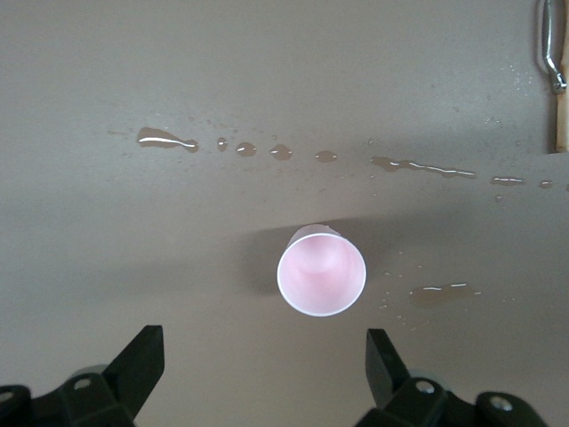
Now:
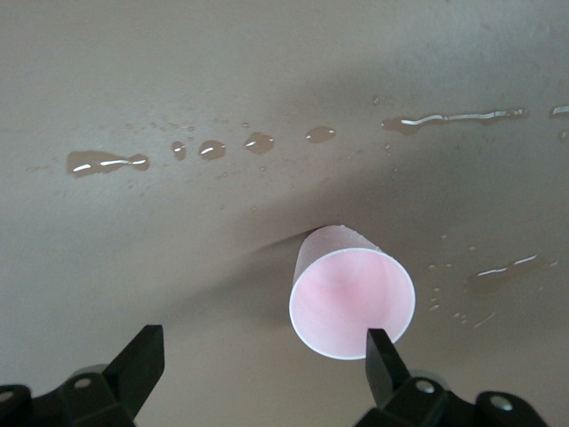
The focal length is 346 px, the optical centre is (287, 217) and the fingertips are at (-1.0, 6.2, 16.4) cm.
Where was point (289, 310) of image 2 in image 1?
[277, 272]
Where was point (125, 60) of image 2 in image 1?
[201, 73]
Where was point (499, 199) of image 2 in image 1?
[446, 234]
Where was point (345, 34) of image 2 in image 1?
[358, 91]
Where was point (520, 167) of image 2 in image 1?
[465, 213]
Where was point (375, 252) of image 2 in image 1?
[348, 243]
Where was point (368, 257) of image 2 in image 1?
[341, 248]
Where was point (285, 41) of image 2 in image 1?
[316, 86]
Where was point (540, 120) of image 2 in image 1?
[484, 183]
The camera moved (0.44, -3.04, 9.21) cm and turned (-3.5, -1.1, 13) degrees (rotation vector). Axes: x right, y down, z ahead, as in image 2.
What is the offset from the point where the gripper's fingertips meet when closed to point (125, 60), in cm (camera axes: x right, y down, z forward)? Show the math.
Match in image 1: (201, 73)
Lens distortion: small
With the camera's turn undone = (201, 73) rotated by (3.5, 1.1, -13) degrees = (173, 72)
Disparity in x = 173 − 125 = 48 px
Pixels from centre = 173 − 287 = -114 px
Depth = (focal length × move right − pixels from centre × move ahead) / disparity = (346 × 0.44 − (-114) × 9.21) / 48 = (152.24 − (-1049.94)) / 48 = 1202.18 / 48 = 25.0 cm
Right of the camera = (x − centre x) × depth / focal length = (125 − 287) × 25.0 / 346 = -11.7 cm
Down from the camera = (y − centre y) × depth / focal length = (60 − 217) × 25.0 / 346 = -11.3 cm
From the fingertips = (right, down, depth) − fingertips = (-11.7, -11.3, 25.0) − (-1.0, 6.2, 16.4) = (-10.7, -17.5, 8.6) cm
Between the fingers? no
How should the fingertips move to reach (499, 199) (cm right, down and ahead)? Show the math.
Match in image 1: (446, 234)
Lens distortion: small
With the camera's turn undone = (446, 234) rotated by (3.5, 1.1, -13) degrees = (452, 176)
Disparity in x = 452 − 499 = -47 px
Pixels from centre = 452 − 287 = 165 px
Depth = (focal length × move right − pixels from centre × move ahead) / disparity = (346 × 0.44 − 165 × 9.21) / (-47) = (152.24 − 1519.65) / (-47) = -1367.41 / (-47) = 29.1 cm
Right of the camera ≈ 18.0 cm
Down from the camera ≈ -1.5 cm
From the fingertips = (right, down, depth) − fingertips = (18.0, -1.5, 29.1) − (-1.0, 6.2, 16.4) = (19.0, -7.7, 12.7) cm
Between the fingers? no
